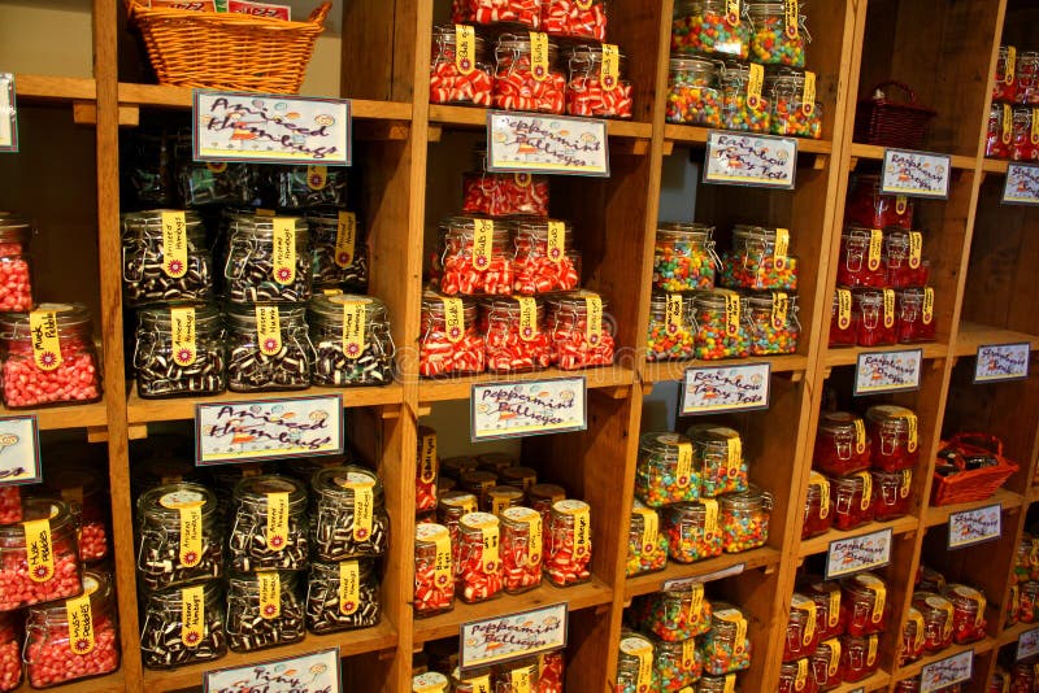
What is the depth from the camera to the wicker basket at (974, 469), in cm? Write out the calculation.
Opposite edges: (934, 469), (1018, 469)
Physical span across the view: about 26.4 cm
Span in the image = 1018 - 934 = 84 px
Focal length: about 850 px
Distance = focal length * physical span / span in the image = 850 * 26.4 / 84 = 267.1 cm
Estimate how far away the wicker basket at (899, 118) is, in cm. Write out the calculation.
Opposite edges: (856, 114), (936, 114)
Physical span across the view: about 21.4 cm
Span in the image = 936 - 856 = 80 px
Distance = focal length * physical span / span in the image = 850 * 21.4 / 80 = 227.4 cm
